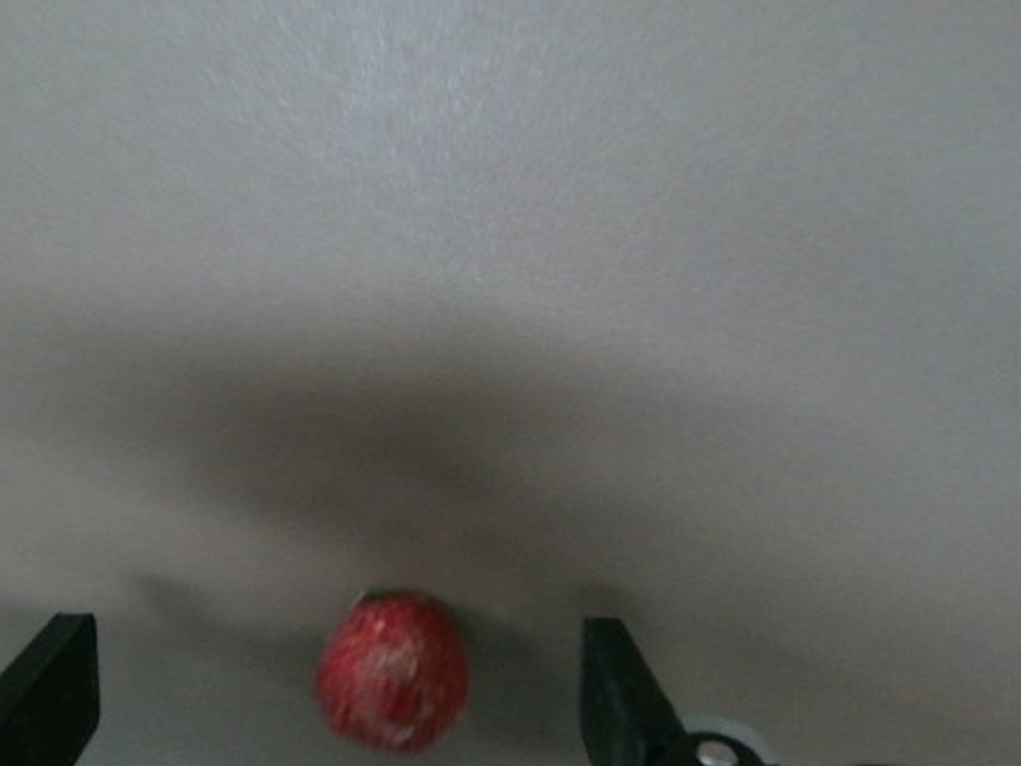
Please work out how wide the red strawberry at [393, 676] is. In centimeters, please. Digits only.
3.1

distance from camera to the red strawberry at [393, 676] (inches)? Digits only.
6.3

